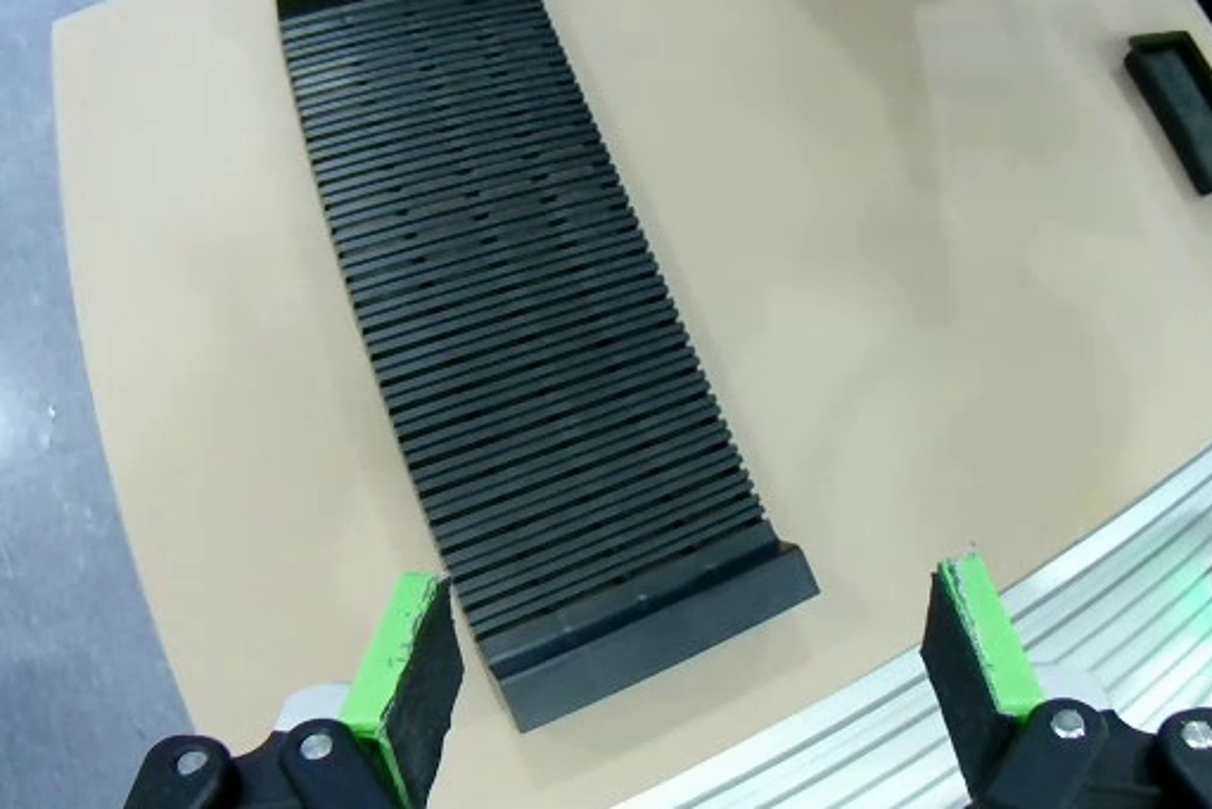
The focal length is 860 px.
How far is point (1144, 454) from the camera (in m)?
0.631
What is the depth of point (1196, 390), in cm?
67.7
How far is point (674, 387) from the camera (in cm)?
49.1
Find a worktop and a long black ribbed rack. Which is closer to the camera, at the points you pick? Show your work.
Worktop: pixel (935, 243), depth ~ 62.3 cm
Long black ribbed rack: pixel (508, 288), depth ~ 47.8 cm
Compare the depths: 47.8 < 62.3
Closer: long black ribbed rack
